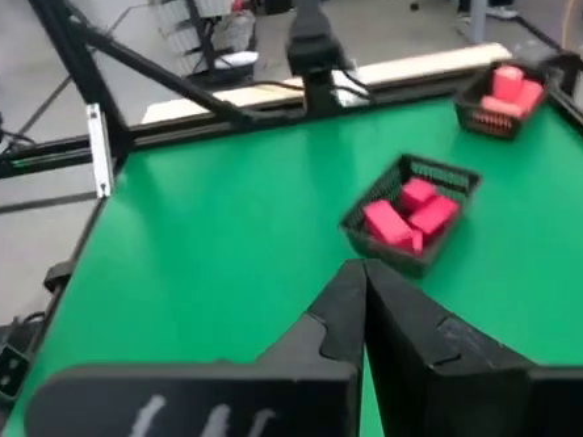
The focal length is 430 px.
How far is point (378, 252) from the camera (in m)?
0.463
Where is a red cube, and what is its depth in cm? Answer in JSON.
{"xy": [430, 219], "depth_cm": 49.9}
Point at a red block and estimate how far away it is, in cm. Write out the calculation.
Pixel: (418, 189)
Edges: (402, 207), (426, 182)
Size in the image = sqrt((426 - 402)**2 + (207 - 182)**2) = 35 px
Actual size ~ 4.2 cm
Distance from the camera = focal length * actual size / size in the image = 430 * 4.2 / 35 = 51.6 cm
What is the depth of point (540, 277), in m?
0.443
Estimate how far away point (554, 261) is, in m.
0.454
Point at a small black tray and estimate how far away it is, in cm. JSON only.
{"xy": [456, 181], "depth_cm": 51.8}
